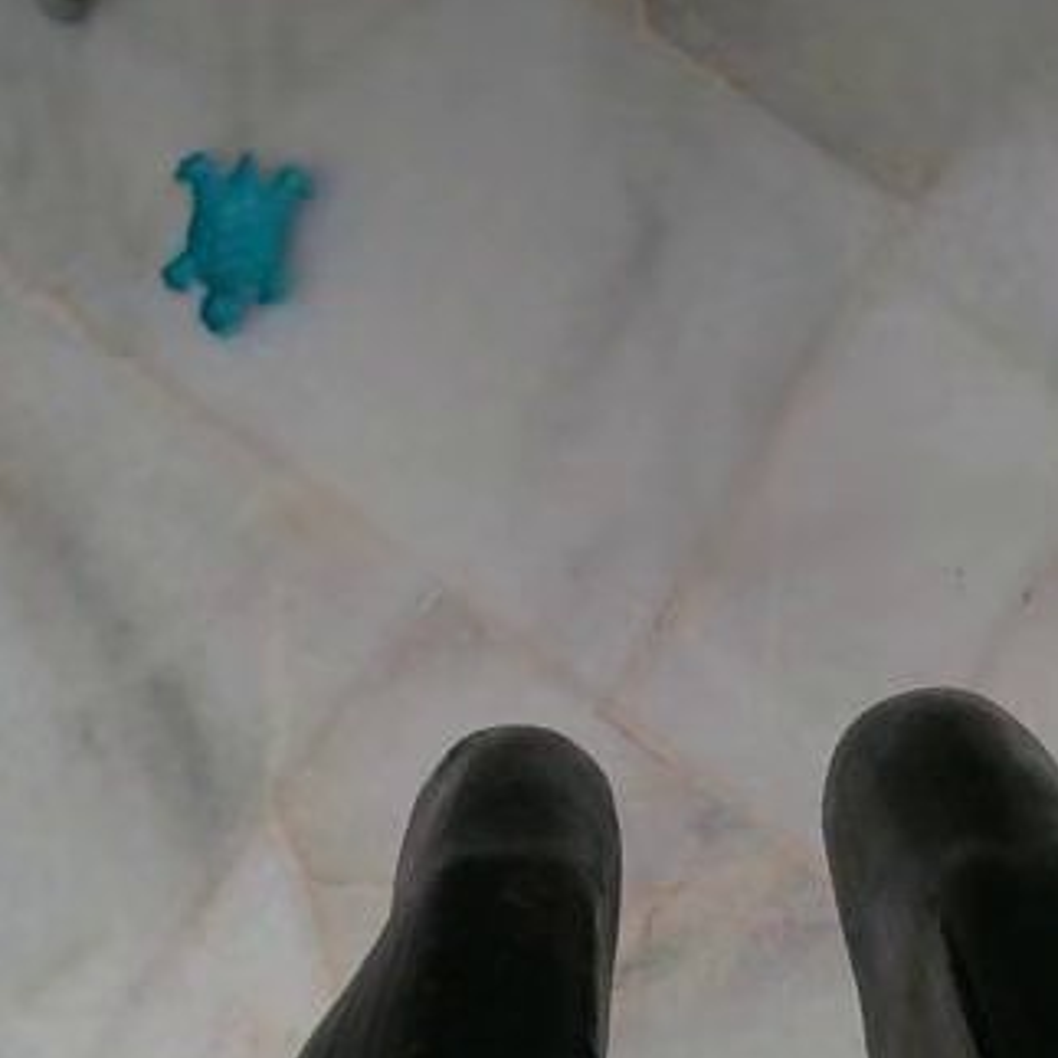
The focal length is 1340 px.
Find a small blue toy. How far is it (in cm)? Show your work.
Location: (244, 217)
Opposite edges: (210, 329), (250, 154)
Size in the image = √((250 − 210)² + (329 − 154)²) = 180 px
Actual size ≈ 9.4 cm
Distance = focal length × actual size / size in the image = 1340 × 9.4 / 180 = 70.0 cm
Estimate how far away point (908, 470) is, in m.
0.65
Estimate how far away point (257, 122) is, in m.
0.70
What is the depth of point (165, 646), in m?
0.70
